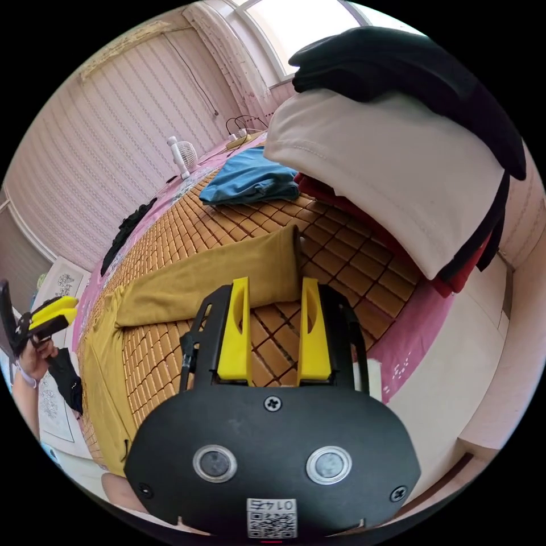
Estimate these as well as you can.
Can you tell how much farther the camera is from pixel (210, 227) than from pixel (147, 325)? 9.2 cm
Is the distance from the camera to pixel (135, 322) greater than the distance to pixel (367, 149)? yes
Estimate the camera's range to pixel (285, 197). 32.7 cm
